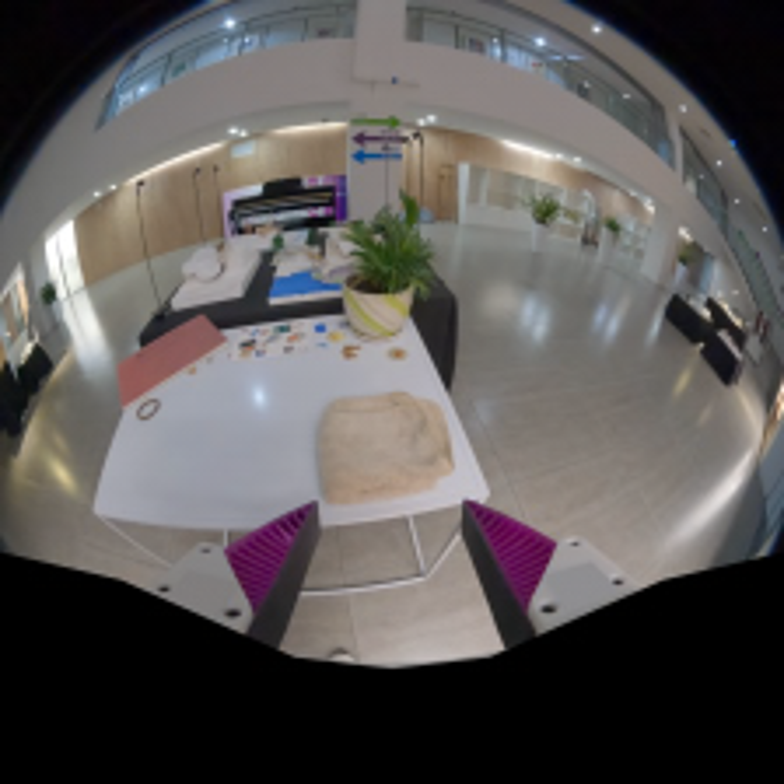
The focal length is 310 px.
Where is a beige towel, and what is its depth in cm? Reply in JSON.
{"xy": [390, 442], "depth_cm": 52.4}
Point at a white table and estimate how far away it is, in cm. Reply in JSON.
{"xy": [218, 446], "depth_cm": 52.1}
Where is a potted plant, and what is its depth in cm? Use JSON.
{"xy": [383, 271], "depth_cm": 65.6}
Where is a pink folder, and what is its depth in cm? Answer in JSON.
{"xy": [166, 358], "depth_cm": 70.4}
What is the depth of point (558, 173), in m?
4.655
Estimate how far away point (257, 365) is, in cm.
70.0
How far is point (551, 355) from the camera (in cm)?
223.3
